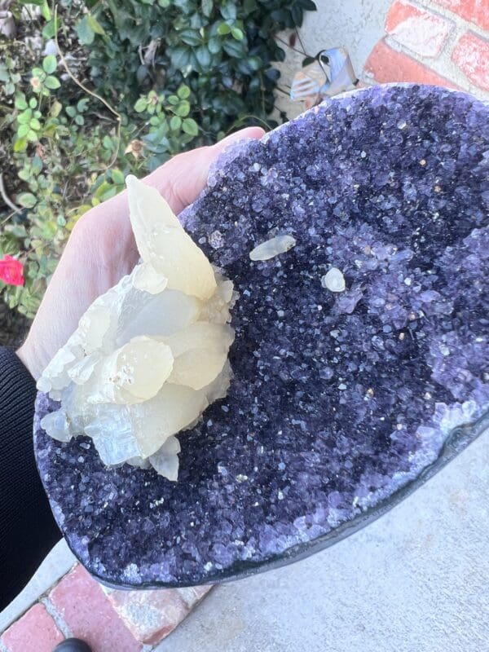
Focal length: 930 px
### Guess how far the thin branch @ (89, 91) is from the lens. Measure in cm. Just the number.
115.0

